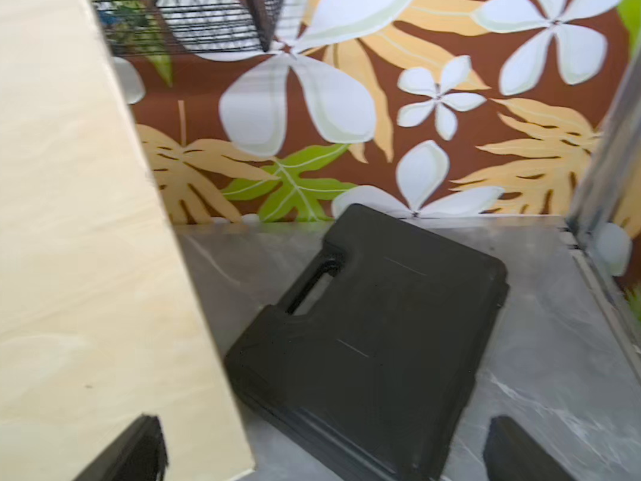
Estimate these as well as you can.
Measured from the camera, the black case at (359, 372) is thirty-three centimetres away.
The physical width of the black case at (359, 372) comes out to nineteen centimetres.
